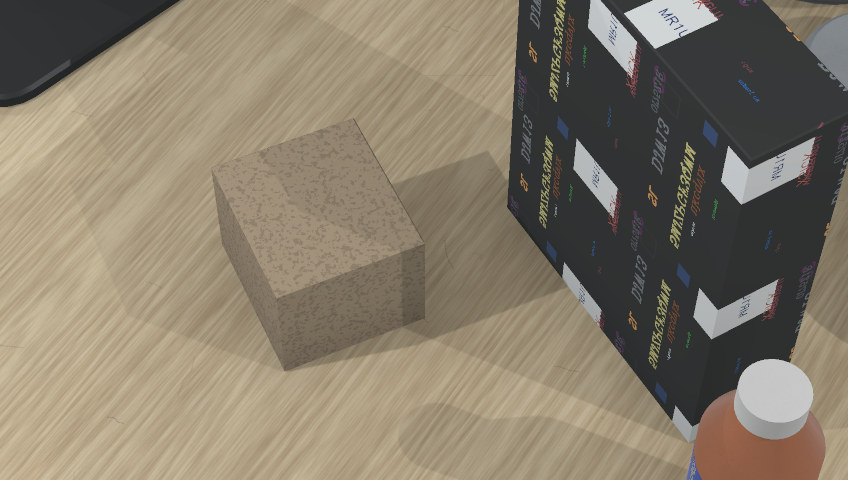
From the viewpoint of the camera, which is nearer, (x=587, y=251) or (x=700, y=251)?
(x=700, y=251)

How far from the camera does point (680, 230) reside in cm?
80.6

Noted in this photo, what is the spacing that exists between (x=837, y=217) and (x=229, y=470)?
0.338m

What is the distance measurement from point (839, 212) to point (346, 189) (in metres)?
0.261

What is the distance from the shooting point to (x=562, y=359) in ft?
3.032

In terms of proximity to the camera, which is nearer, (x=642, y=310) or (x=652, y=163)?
(x=652, y=163)

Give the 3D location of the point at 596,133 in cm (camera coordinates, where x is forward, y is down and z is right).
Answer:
(84.1, -4.7, 7.6)

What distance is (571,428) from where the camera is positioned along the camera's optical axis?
90.1 cm

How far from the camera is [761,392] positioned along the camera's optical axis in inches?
29.93

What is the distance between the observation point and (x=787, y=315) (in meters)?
0.849

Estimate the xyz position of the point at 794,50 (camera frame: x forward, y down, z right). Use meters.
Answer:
(0.758, -0.076, 0.148)

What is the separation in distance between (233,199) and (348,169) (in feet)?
0.188

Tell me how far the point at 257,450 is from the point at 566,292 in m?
0.175

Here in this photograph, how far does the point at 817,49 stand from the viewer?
99.7cm

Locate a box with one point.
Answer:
(320,243)

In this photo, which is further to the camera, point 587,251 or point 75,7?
point 75,7

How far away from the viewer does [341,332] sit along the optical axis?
915mm

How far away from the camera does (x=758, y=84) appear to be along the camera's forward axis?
0.747 meters
